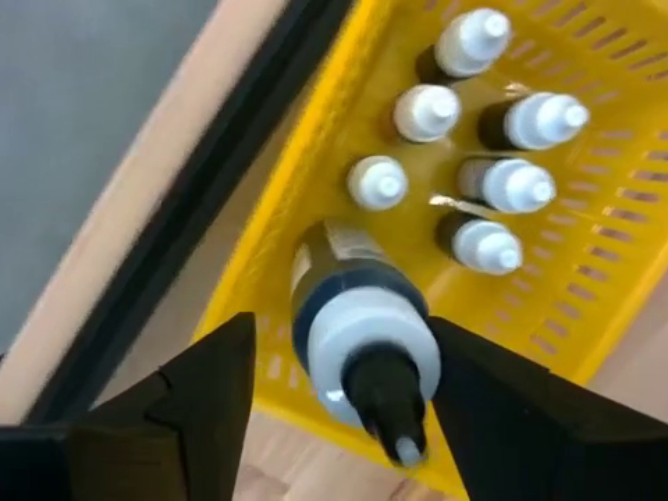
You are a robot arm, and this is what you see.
In camera coordinates, the yellow bin near (629, 209) has a depth of 15.2 centimetres.
In camera coordinates, the point at (187, 252) has a depth of 16.8 centimetres.
In camera coordinates, the small bottle near (358, 327) has a depth of 8.8 centimetres.
In camera coordinates, the point at (370, 356) has a depth of 8.5 centimetres.
In camera coordinates, the point at (569, 284) has a depth of 16.2 centimetres.
In camera coordinates, the point at (188, 478) has a depth of 6.0 centimetres.
Seen from the camera, the point at (75, 135) lies at a depth of 94.1 centimetres.
The point at (402, 401) appears at a camera distance of 7.7 centimetres.
